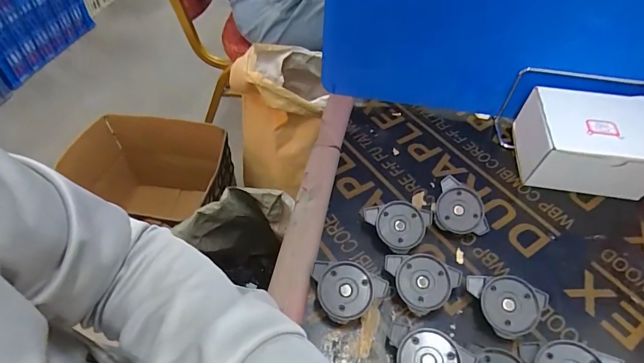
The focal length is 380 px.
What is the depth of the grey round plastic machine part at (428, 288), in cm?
30.4
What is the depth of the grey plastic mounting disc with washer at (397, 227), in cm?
34.2
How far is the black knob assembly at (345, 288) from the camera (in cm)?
29.9
